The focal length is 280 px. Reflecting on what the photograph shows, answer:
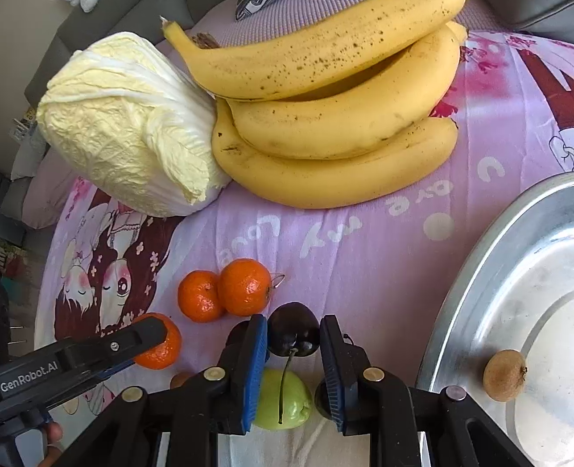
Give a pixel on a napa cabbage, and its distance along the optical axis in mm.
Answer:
[129,127], 126 mm

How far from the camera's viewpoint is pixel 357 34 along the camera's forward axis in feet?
0.363

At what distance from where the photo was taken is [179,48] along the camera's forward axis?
0.132 m

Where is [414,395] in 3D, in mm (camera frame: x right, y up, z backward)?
(40, -50, -68)

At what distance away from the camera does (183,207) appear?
208 mm

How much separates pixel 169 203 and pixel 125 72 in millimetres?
104

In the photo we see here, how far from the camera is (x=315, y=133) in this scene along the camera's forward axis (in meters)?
0.143

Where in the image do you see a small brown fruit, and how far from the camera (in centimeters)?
[504,374], 8.6 centimeters

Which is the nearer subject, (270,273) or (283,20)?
(270,273)

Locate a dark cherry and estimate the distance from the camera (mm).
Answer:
[293, 335], 121 mm

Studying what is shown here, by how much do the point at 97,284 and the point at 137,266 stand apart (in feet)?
0.316

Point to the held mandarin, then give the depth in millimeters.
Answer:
(160,350), 153 millimeters

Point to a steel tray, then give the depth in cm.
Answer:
[508,270], 11.1 cm

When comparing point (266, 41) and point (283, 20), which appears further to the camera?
point (283, 20)

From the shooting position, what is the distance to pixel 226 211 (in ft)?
0.727

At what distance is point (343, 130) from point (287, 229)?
8.2cm

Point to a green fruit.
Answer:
(289, 403)

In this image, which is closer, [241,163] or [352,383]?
[352,383]

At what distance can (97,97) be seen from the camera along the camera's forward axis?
0.344 ft

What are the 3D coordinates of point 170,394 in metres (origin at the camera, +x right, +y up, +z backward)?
(-0.037, -0.050, -0.069)

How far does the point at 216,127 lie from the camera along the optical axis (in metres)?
0.180

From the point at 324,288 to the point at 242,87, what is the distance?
0.128m

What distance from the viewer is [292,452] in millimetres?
133
